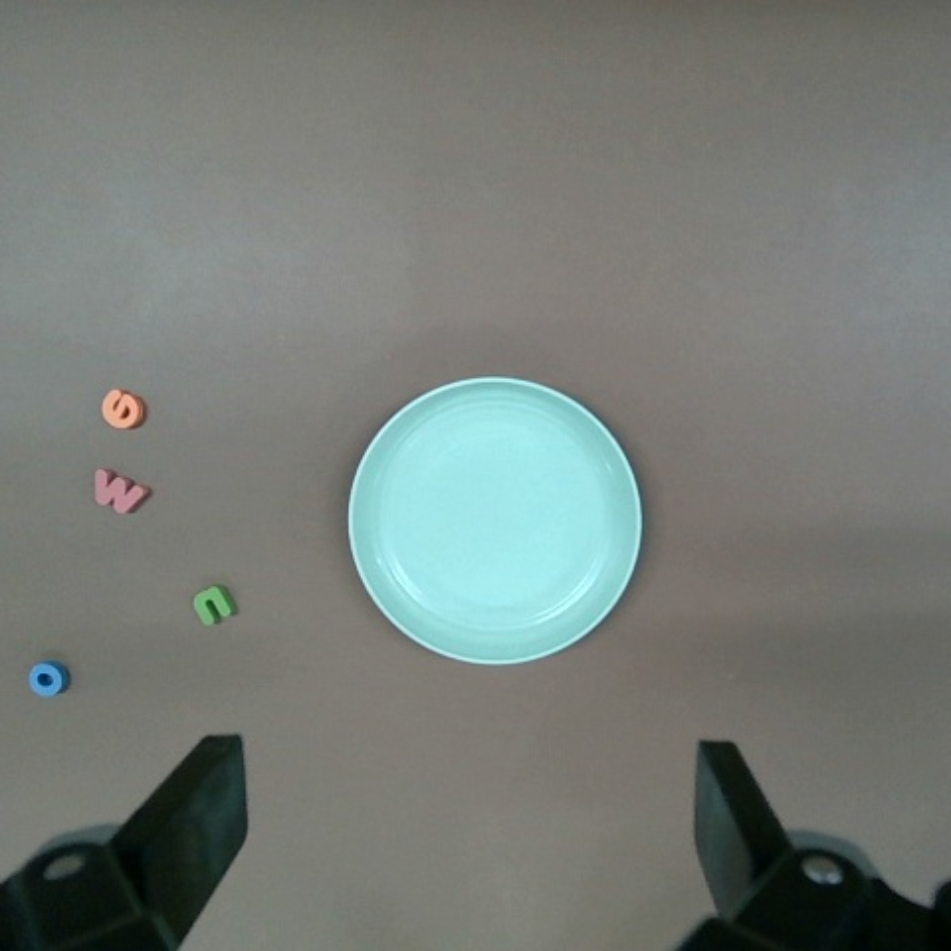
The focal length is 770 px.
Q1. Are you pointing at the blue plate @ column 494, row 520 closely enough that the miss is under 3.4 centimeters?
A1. Yes.

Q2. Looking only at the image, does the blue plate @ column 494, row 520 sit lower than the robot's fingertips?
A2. No.

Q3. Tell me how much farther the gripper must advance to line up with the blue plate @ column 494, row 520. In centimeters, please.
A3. 37.7 centimeters.

